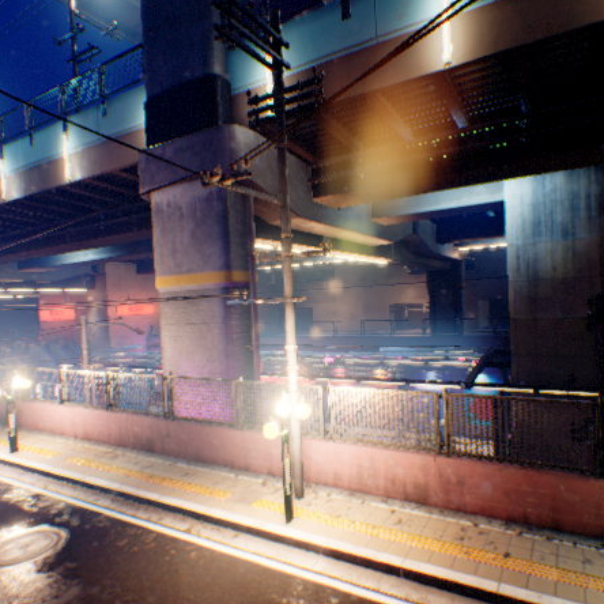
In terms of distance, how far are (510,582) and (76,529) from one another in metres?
7.94

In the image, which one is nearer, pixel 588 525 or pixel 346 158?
pixel 588 525

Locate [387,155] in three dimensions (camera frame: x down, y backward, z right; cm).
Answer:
(-487, -1453, 286)

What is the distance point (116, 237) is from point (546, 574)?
22463 mm

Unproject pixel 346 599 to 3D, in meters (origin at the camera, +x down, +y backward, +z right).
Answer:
(4.27, -6.11, 0.64)

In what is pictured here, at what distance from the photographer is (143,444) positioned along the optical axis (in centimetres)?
1263

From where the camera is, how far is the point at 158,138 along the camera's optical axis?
14243mm

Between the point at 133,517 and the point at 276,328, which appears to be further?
the point at 276,328

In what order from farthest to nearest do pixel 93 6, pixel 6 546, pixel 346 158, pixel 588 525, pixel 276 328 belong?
1. pixel 276 328
2. pixel 93 6
3. pixel 346 158
4. pixel 6 546
5. pixel 588 525

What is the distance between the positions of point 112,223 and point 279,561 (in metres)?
19.0

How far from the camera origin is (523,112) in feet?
39.5

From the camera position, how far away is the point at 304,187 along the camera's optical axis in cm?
1563

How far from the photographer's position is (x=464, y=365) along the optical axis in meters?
19.9

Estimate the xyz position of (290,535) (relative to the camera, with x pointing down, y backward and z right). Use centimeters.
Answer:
(410, -756, -19)

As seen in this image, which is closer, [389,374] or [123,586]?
[123,586]

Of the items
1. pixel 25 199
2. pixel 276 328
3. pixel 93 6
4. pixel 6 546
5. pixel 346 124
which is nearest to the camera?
pixel 6 546

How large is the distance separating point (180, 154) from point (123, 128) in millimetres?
4201

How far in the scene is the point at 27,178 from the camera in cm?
1988

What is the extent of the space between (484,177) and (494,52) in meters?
4.99

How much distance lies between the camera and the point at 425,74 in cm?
1037

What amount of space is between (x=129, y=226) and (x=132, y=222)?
0.27 m

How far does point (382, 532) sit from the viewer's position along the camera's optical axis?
739 centimetres

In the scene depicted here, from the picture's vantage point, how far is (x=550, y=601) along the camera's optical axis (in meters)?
5.44
